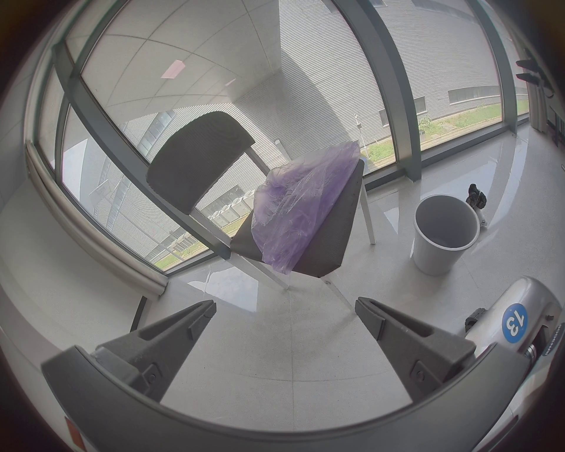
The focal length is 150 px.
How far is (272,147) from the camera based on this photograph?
774 millimetres

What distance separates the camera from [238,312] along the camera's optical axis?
81.7 cm

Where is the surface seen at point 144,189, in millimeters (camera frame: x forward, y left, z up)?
(761, 891, 240)

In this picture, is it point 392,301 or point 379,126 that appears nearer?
point 392,301

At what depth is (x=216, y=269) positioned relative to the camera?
4.026ft

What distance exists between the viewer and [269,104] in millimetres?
619

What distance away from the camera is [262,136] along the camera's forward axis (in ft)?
2.402

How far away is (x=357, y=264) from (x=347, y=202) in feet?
1.441

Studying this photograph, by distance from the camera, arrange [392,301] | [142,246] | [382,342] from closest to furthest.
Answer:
[382,342] → [392,301] → [142,246]

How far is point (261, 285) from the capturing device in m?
0.869

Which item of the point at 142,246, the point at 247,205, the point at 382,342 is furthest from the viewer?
the point at 142,246

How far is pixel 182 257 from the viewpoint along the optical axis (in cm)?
154.0

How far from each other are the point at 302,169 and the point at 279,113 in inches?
17.87

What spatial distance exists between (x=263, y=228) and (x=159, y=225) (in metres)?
1.423

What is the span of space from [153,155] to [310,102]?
99.9 centimetres

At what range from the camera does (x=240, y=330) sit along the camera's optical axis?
2.387 feet

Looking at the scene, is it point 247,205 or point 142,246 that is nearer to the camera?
point 247,205

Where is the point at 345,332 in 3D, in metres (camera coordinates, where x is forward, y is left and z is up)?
(0.487, -0.244, -0.406)

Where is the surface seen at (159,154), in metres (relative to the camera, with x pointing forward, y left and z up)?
(0.335, 0.350, 0.207)

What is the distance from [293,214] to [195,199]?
305 mm

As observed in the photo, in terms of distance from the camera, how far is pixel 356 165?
0.389m

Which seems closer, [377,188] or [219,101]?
[219,101]

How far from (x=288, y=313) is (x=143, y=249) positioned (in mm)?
1971
